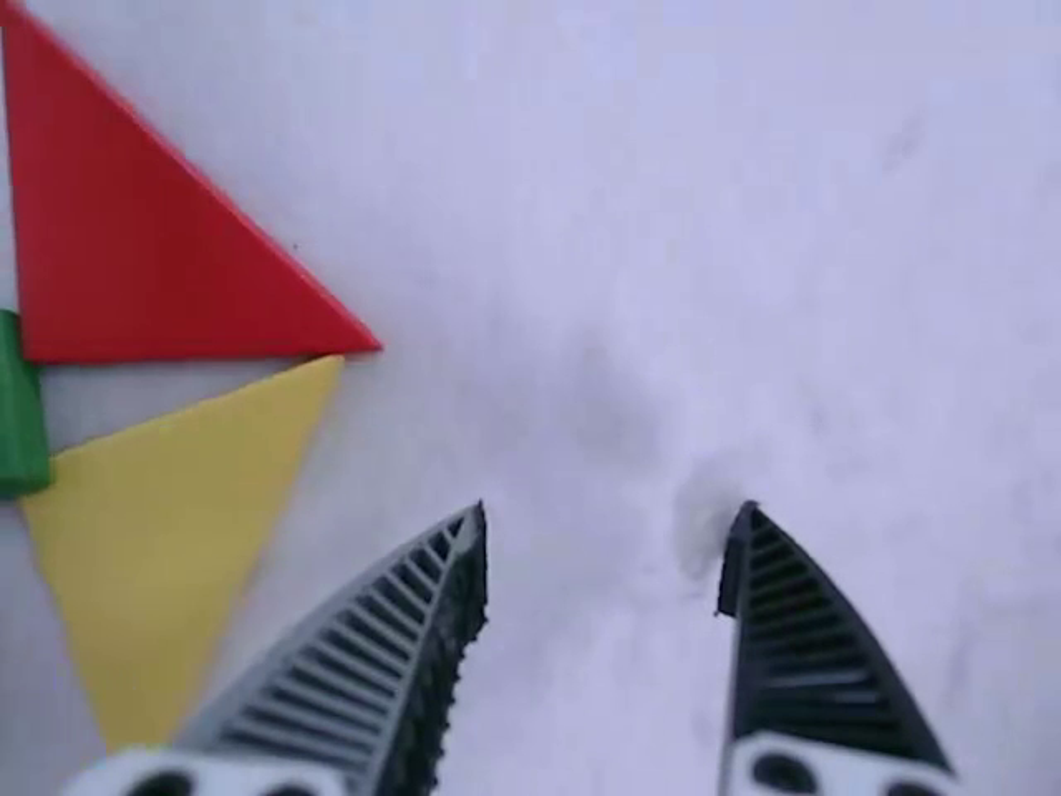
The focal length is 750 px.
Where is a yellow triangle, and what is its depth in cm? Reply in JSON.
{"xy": [153, 523], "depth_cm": 14.2}
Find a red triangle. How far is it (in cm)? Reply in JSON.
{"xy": [141, 266], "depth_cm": 13.9}
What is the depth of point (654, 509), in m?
0.144
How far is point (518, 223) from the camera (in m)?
0.143
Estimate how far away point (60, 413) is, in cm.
15.0
